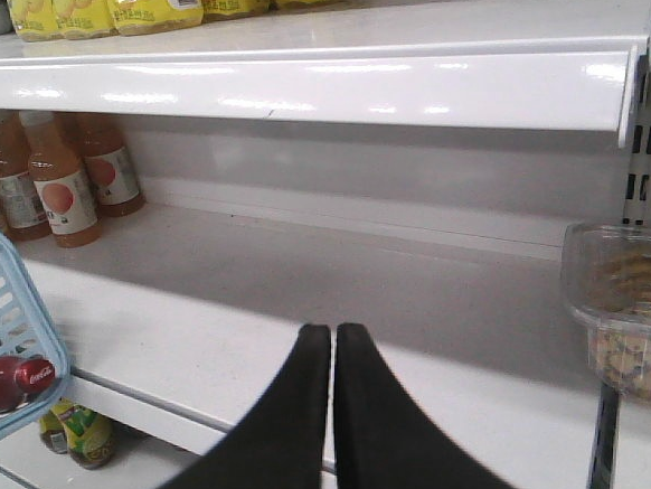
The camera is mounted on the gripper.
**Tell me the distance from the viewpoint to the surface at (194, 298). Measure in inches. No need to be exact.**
26 inches

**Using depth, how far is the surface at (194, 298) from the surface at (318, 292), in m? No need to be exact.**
0.15 metres

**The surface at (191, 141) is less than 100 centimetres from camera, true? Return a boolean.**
true

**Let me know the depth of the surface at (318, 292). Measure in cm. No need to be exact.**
62 centimetres

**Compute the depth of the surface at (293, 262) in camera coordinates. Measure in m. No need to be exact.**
0.69 metres

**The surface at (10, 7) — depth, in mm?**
480 millimetres

